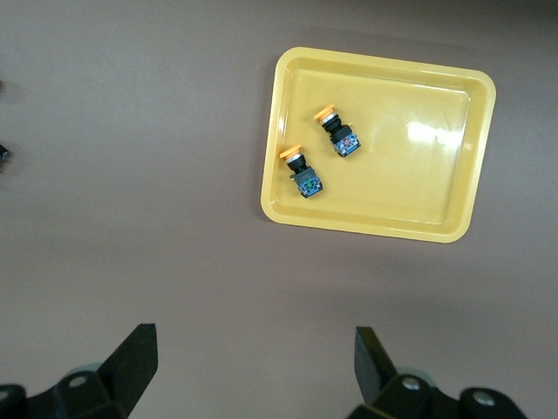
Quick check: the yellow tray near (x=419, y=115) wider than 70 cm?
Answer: no
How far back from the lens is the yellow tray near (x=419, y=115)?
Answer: roughly 53.3 cm
